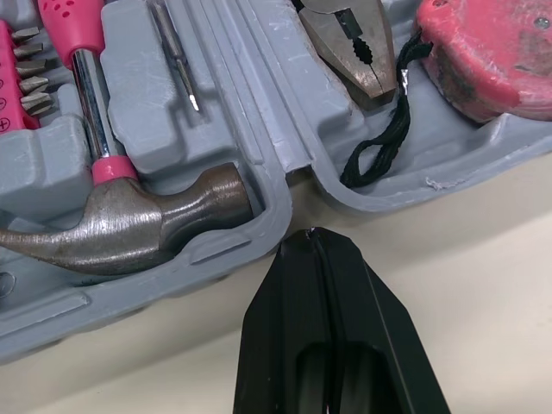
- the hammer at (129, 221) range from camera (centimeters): 9.2
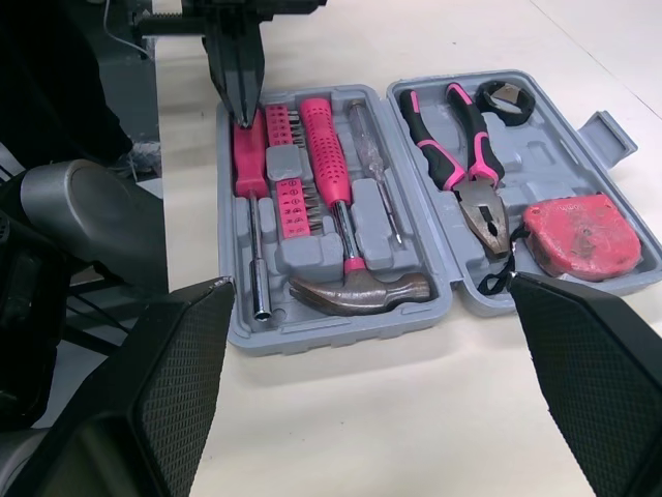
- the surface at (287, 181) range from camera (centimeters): 26.1
